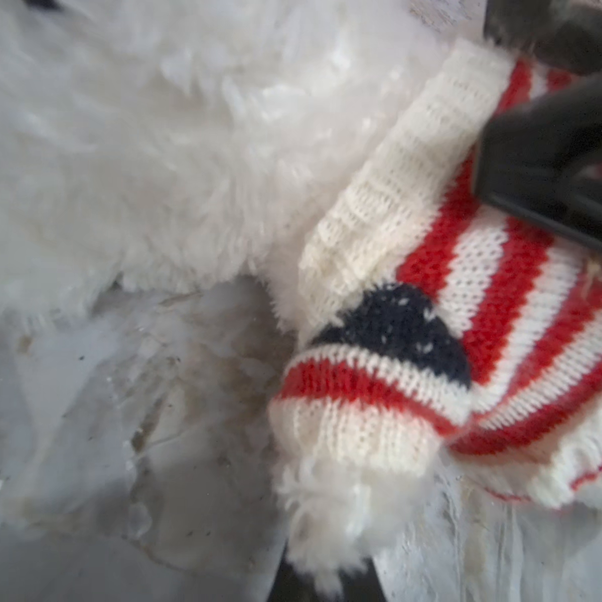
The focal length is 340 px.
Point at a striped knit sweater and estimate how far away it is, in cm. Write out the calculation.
Position in the image: (488, 343)
Edges: (354, 177), (599, 474)
Apparent span = sqrt((599 - 354)**2 + (474 - 177)**2) = 385 px
Real span ~ 8.3 cm
Depth = focal length * real span / apparent span = 340 * 8.3 / 385 = 7.3 cm
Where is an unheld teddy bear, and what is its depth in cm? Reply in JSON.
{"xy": [140, 145], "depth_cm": 6.3}
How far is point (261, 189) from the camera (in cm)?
7.4
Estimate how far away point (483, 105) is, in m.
0.08
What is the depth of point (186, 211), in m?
0.07
